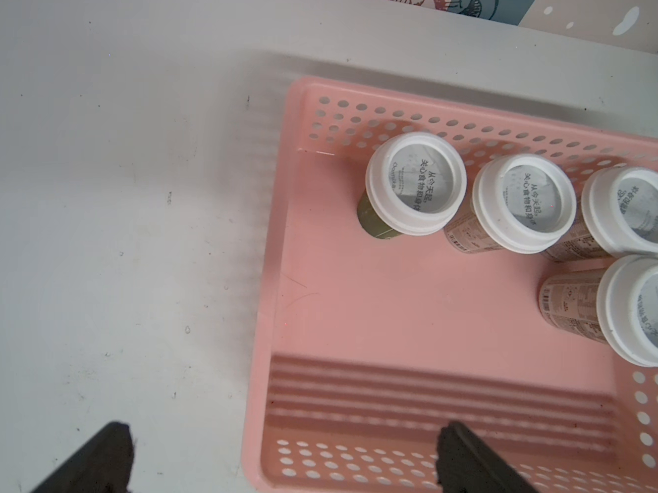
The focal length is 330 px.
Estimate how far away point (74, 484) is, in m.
0.071
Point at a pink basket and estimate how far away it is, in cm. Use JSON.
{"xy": [405, 337], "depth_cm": 29.2}
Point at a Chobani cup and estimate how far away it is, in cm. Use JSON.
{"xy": [639, 305], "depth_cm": 23.6}
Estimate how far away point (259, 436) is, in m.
0.191
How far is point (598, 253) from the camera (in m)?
0.271
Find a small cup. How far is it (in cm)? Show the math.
Pixel: (517, 216)
Endpoints: (509, 249), (510, 156)
Size in pixels = √((510 - 509)² + (249 - 156)²) = 93 px
Actual size ≈ 6.5 cm
Depth = focal length × actual size / size in pixels = 330 × 6.5 / 93 = 23.1 cm
